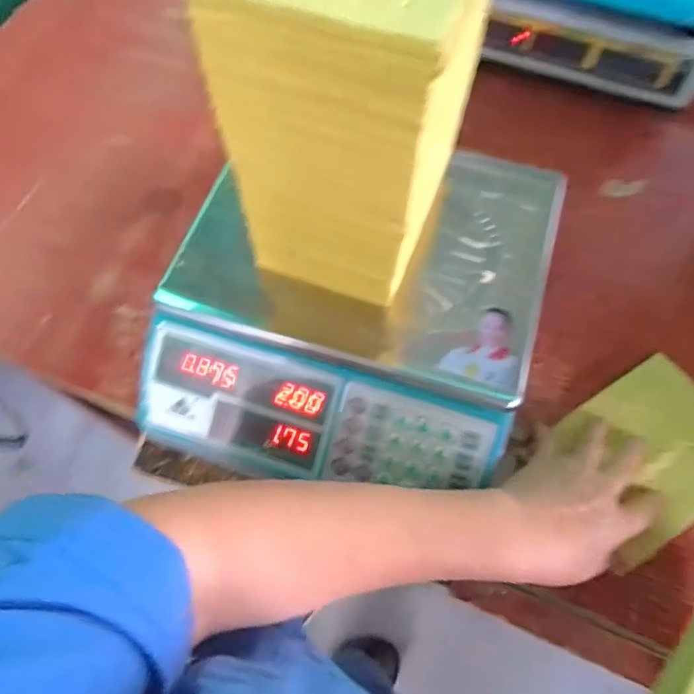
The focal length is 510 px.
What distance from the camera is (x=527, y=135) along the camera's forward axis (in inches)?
24.09

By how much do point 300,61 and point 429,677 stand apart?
1.245 metres

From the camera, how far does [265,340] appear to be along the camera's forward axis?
41.8 cm

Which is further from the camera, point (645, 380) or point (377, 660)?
point (377, 660)

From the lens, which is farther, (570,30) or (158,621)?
(570,30)

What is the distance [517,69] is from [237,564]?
0.649m

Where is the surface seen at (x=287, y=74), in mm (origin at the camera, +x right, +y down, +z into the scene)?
(-30, -137, 255)

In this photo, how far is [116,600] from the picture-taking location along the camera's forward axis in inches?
7.82

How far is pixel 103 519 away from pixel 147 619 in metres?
0.044

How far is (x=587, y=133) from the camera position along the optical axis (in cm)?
61.0

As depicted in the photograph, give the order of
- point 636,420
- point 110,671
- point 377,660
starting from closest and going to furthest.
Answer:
point 110,671 → point 636,420 → point 377,660

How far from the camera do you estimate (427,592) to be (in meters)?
1.164

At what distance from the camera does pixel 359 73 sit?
239mm

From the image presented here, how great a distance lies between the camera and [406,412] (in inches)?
15.38

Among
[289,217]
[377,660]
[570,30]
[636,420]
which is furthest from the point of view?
[377,660]

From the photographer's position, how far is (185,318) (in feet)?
1.380

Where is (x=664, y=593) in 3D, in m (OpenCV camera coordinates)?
(0.248, 0.193, 0.397)

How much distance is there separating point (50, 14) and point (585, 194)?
0.757m

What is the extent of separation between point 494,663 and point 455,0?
126.9 cm

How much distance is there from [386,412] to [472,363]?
75 millimetres

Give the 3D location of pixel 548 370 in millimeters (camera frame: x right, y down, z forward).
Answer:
(193, 22, 485)

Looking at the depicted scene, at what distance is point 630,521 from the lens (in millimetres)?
383

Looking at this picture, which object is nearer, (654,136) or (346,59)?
(346,59)
